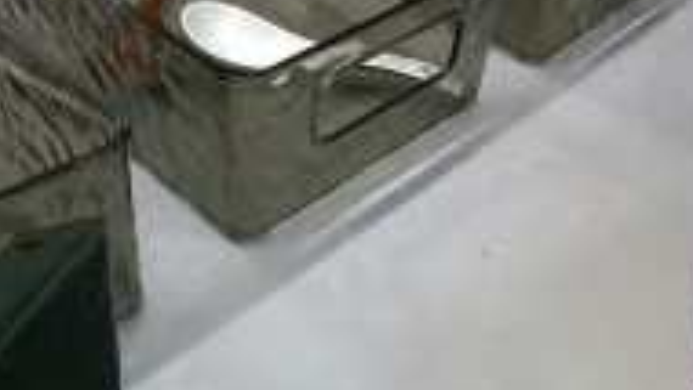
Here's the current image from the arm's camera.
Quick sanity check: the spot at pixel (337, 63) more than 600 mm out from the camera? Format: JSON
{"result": false}

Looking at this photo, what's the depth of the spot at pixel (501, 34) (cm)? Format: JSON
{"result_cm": 41.0}

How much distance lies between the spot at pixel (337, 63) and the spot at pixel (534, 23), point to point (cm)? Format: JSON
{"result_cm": 15.8}

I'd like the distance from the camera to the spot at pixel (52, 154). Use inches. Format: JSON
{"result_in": 11.1}

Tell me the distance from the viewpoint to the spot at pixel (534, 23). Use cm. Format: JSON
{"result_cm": 39.3}

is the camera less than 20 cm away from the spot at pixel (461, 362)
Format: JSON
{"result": false}

